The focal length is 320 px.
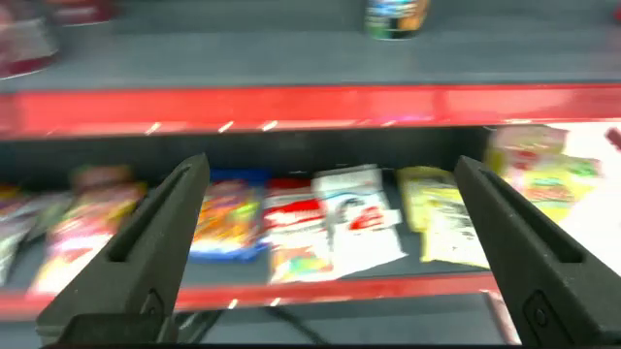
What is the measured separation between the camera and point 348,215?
2.201ft

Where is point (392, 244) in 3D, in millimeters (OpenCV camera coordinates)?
(169, 129, 653)

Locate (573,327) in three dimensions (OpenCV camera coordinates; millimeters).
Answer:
(58, 32, 70)

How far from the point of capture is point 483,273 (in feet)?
2.090

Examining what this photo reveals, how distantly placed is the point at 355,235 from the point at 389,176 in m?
0.222

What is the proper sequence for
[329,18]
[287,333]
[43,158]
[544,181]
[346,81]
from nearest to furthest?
[346,81] < [329,18] < [544,181] < [43,158] < [287,333]

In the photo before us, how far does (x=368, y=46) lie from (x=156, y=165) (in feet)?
1.984

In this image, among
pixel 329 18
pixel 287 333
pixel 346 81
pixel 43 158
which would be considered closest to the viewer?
pixel 346 81

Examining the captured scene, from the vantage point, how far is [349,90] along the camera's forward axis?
12.55 inches

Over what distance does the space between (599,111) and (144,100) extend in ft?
1.551

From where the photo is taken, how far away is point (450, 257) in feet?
2.089

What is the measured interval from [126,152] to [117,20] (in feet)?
1.199

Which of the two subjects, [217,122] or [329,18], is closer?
[217,122]

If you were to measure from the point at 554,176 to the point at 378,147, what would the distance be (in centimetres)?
34.8

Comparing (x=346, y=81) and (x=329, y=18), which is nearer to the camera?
(x=346, y=81)

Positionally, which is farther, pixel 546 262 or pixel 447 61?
pixel 447 61

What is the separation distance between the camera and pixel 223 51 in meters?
0.377

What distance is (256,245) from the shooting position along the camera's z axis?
2.146 ft

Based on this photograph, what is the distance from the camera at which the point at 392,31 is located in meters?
0.397

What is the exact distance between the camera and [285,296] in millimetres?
627

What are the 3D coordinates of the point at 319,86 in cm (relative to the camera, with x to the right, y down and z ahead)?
(1.0, -9.5, 31.8)

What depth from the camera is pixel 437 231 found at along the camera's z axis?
2.199 ft

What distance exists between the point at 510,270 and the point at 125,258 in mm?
107
